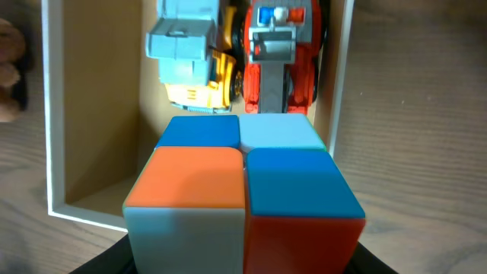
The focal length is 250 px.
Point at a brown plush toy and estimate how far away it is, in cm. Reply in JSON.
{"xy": [12, 41], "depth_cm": 25.8}
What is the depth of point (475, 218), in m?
0.21
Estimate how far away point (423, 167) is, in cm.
21.4
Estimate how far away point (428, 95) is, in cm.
20.7
